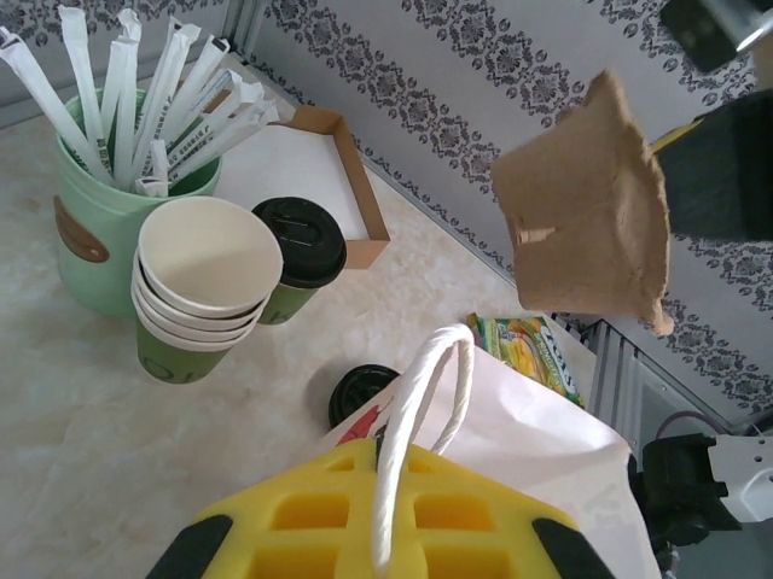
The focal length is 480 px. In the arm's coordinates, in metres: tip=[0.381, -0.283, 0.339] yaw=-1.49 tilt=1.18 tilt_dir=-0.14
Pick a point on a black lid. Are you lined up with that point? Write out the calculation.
Black lid: pixel (307, 232)
Where the gripper would land, going straight down: below the picture
Gap right in the picture ≈ 0.031 m
Gap up in the picture ≈ 0.257 m
Picture right, in the arm's axes = (cos(yaw), sin(yaw)) = (cos(-1.49), sin(-1.49)) = (0.081, -0.997)
Picture up, in the arm's axes = (-sin(yaw), cos(yaw)) = (0.997, 0.081)
Move = gap right × picture right + gap up × picture up = 0.031 × (0.081, -0.997) + 0.257 × (0.997, 0.081) = (0.259, -0.010) m
New position = tip + move = (0.381, -0.283) + (0.259, -0.010) = (0.640, -0.293) m
Distance to move = √(0.259² + (-0.010)²) = 0.259 m
Lined up (within 0.02 m)? 0.259 ≥ 0.02, so no
